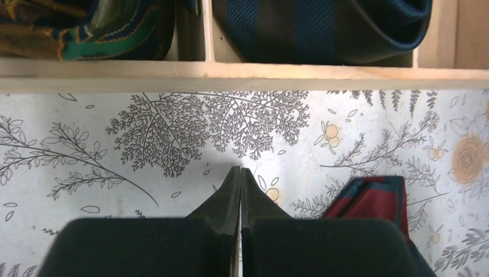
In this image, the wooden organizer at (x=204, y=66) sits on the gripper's left.
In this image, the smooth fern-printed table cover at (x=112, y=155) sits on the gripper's left.
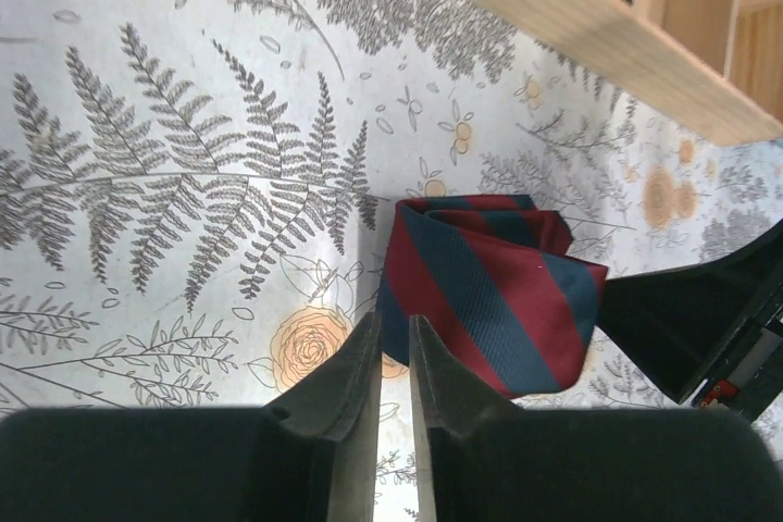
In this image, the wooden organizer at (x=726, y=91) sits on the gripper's right.
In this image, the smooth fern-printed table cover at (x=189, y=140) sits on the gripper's left.
